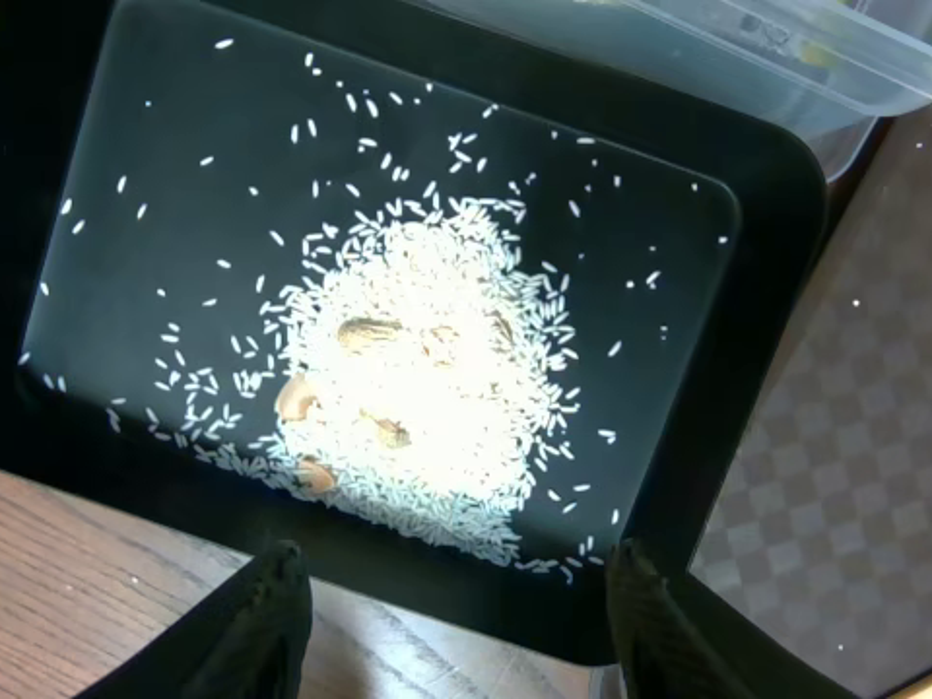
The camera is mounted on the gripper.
**What movement along the gripper's own three axes takes its tips to the black tray located at (727,177) (inches)? Use a full sentence.**
The move that takes the tool tip to the black tray located at (727,177), in its own frame, is 3.9 inches right, 1.1 inches up and 6.3 inches forward.

